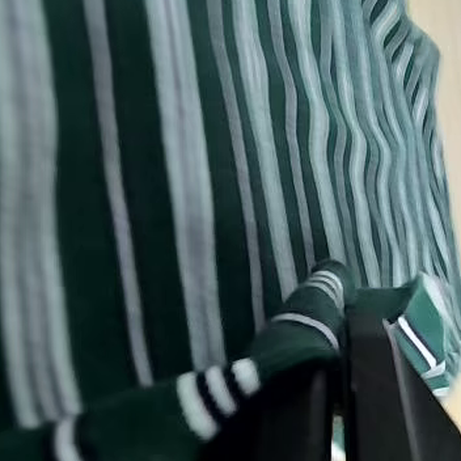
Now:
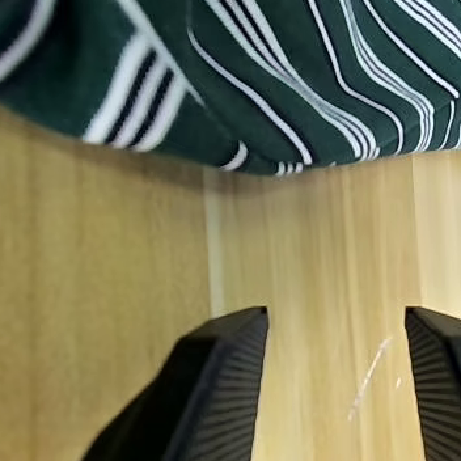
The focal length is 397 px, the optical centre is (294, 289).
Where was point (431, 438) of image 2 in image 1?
on the gripper
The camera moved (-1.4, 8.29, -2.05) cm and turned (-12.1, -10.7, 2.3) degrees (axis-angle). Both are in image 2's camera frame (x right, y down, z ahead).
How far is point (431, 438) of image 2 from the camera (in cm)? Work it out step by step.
In image 1: it moves with the camera, so can't triangulate
Depth ≈ 7.8 cm
